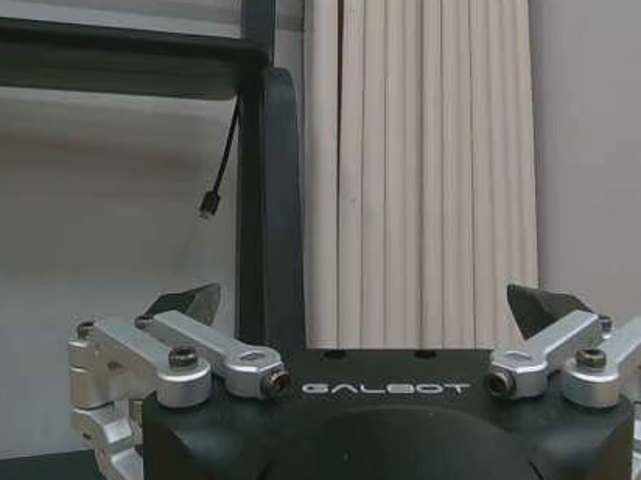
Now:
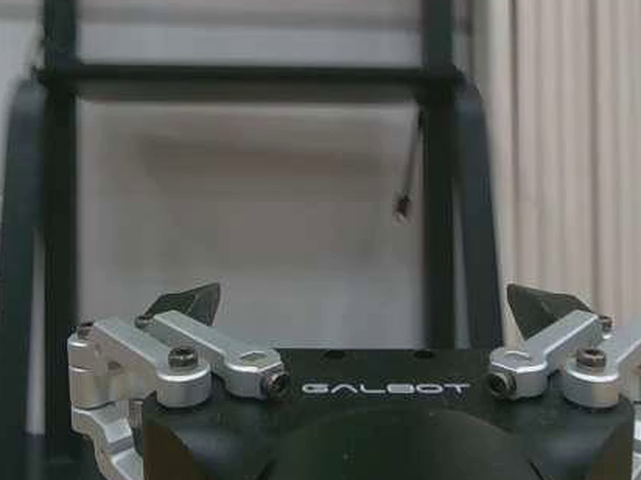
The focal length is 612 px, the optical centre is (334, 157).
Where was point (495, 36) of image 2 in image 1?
[320, 29]
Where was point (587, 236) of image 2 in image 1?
[411, 242]
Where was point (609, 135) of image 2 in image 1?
[434, 138]
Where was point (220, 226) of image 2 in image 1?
[5, 228]
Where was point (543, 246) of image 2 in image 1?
[365, 251]
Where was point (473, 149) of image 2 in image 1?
[279, 137]
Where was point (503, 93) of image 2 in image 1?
[327, 89]
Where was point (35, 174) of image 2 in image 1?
out of view
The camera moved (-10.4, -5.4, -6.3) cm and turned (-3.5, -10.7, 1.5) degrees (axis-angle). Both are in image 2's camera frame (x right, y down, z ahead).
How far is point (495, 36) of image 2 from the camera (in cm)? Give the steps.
Match in image 1: (320, 29)
Lens distortion: small
Without the rotation = (320, 29) rotated by (3.5, 10.7, -1.5) degrees = (432, -14)
Disparity in x = 432 - 495 = -63 px
Pixels from centre = 432 - 334 = 98 px
Depth = (focal length * move right - pixels from centre * move ahead) / disparity = (612 * (-10.4) - 98 * (-6.3)) / (-63) = (-6364.8 - (-617.4)) / (-63) = -5747.4 / (-63) = 91.2 cm
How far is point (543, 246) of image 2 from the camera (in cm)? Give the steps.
Match in image 1: (365, 251)
Lens distortion: small
Without the rotation = (365, 251) rotated by (3.5, 10.7, -1.5) degrees = (483, 213)
Disparity in x = 483 - 543 = -60 px
Pixels from centre = 483 - 334 = 149 px
Depth = (focal length * move right - pixels from centre * move ahead) / disparity = (612 * (-10.4) - 149 * (-6.3)) / (-60) = (-6364.8 - (-938.7)) / (-60) = -5426.1 / (-60) = 90.4 cm
